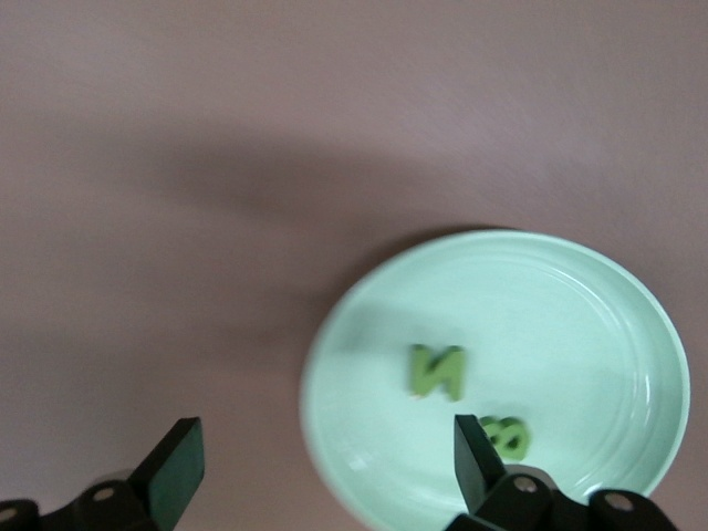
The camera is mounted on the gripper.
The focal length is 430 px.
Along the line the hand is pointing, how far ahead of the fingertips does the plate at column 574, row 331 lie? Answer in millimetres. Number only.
71
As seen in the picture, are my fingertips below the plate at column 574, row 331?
yes
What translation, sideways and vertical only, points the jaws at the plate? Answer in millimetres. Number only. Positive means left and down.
-131, -16
